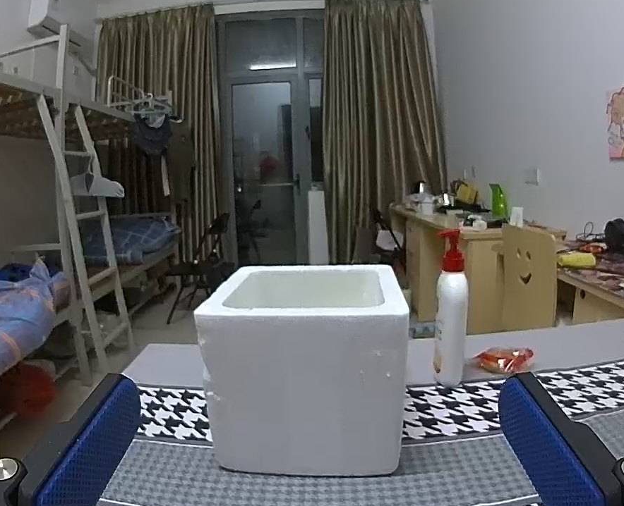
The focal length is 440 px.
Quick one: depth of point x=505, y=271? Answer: 4.8 ft
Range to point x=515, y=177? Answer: 8.1 ft
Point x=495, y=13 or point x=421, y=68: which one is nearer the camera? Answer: point x=495, y=13
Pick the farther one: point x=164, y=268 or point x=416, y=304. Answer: point x=164, y=268
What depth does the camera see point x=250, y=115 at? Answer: 13.1 ft
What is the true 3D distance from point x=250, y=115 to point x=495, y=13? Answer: 8.0 ft
